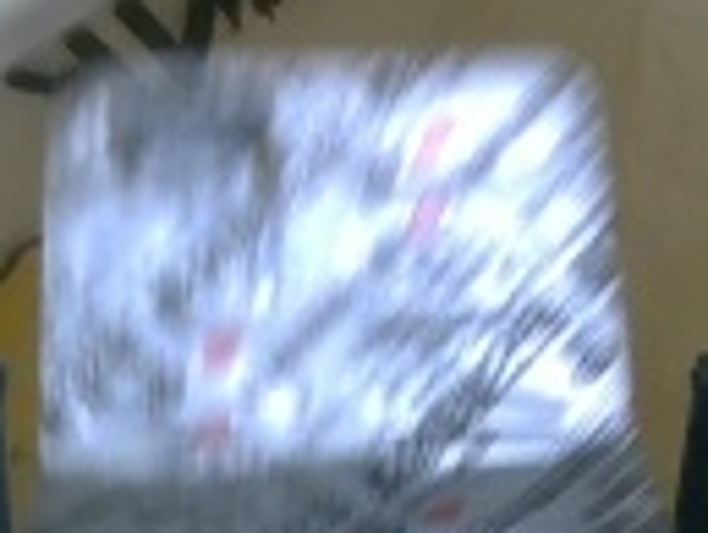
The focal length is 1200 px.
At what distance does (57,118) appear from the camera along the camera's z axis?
128mm

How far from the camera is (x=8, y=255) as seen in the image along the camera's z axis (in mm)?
139

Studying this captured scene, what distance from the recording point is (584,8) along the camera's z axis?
16.5 centimetres

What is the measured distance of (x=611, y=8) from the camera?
0.535 ft

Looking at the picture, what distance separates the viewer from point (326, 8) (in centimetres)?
14.8

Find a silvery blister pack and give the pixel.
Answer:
(326, 277)

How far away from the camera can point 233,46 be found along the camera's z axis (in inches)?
5.53

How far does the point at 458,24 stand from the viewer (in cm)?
17.2

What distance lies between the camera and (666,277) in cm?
18.8
